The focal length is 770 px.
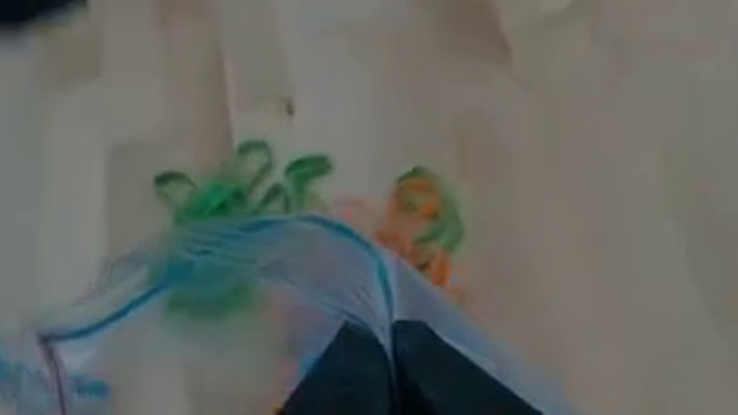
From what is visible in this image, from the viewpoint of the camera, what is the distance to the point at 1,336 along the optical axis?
1.419ft

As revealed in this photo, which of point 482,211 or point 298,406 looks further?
point 482,211

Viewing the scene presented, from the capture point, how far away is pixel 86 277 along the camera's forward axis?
438mm

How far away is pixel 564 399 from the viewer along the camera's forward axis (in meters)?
0.352

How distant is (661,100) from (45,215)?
1.192ft

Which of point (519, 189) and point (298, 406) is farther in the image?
point (519, 189)

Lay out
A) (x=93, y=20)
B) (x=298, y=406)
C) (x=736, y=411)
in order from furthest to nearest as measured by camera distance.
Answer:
(x=93, y=20), (x=736, y=411), (x=298, y=406)

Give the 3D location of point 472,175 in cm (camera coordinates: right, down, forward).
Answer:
(5.4, -1.7, 41.5)

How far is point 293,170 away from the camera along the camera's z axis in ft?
1.446

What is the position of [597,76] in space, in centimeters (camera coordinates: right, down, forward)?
(12.3, -7.1, 42.7)

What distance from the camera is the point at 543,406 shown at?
353 mm

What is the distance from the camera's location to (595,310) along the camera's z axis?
0.368 metres

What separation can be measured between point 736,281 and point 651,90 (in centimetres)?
11.1

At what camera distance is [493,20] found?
1.511 ft

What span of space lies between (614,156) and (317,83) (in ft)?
0.578

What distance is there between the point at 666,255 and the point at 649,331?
0.039 metres

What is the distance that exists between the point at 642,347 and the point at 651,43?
17.1cm

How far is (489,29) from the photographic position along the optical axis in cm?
45.8

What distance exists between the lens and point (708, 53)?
0.419m

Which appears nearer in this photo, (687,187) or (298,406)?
(298,406)

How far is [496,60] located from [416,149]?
0.072m

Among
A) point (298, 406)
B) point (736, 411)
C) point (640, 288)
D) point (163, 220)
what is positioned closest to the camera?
point (298, 406)

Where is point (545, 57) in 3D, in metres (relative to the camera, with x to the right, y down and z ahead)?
(0.098, -0.084, 0.440)
